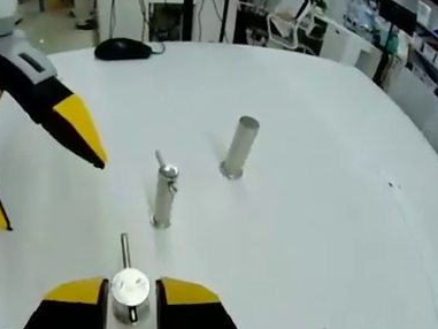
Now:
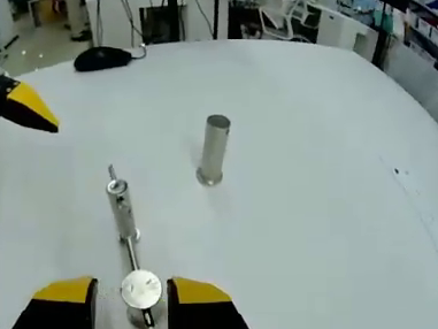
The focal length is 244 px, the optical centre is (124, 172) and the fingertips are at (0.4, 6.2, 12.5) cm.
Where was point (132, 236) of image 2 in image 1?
[166, 219]
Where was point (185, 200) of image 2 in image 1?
[211, 191]
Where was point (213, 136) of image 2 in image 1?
[241, 135]
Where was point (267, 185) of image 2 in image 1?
[280, 185]
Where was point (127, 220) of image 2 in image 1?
[165, 203]
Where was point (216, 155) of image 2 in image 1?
[240, 153]
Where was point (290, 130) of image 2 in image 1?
[300, 137]
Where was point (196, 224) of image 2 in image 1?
[220, 214]
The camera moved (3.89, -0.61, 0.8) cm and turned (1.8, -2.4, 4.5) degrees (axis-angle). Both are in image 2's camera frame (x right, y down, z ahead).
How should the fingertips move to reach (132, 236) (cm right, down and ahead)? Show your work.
Match in image 1: (166, 219)
Lens distortion: small
Without the rotation = (166, 219) rotated by (-1.8, 2.4, -4.5) degrees = (181, 224)
Disparity in x = 181 - 132 = 49 px
Pixels from centre = 181 - 124 = 57 px
Depth = (focal length * move right - pixels from centre * move ahead) / disparity = (244 * 3.89 - 57 * 0.8) / 49 = (949.16 - 45.6) / 49 = 903.56 / 49 = 18.4 cm
Right of the camera = (x - centre x) * depth / focal length = (132 - 124) * 18.4 / 244 = 0.6 cm
Down from the camera = (y - centre y) * depth / focal length = (236 - 172) * 18.4 / 244 = 4.8 cm
From the fingertips = (right, down, depth) - fingertips = (0.6, 4.8, 18.4) - (0.4, 6.2, 12.5) = (0.2, -1.4, 5.9) cm
Between the fingers? no
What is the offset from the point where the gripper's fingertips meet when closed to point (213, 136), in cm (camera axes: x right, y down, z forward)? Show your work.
Match in image 1: (241, 135)
Lens distortion: too large to triangulate
Depth by eye ≈ 17.9 cm
Right of the camera ≈ 6.9 cm
Down from the camera ≈ -2.8 cm
From the fingertips = (right, down, depth) - fingertips = (6.9, -2.8, 17.9) - (0.4, 6.2, 12.5) = (6.5, -9.0, 5.4) cm
Between the fingers? no
